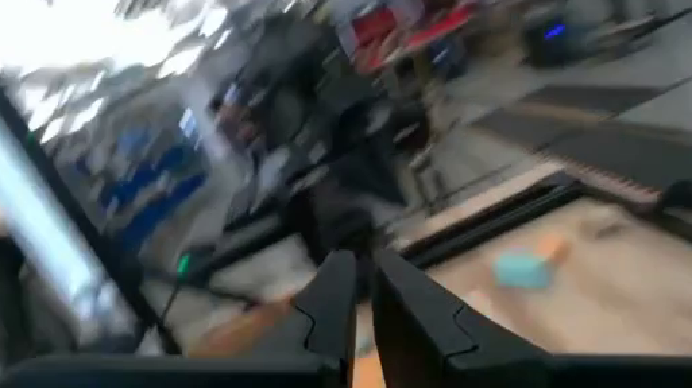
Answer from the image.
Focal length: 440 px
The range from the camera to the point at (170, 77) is 2.97 m.
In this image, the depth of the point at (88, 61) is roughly 2.80 m.
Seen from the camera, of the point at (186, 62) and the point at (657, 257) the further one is the point at (186, 62).
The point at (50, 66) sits 2.73 m from the camera.
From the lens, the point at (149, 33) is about 2.93 m away.
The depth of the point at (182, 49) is 3.00 m.
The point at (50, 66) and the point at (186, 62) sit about 0.86 m from each other.
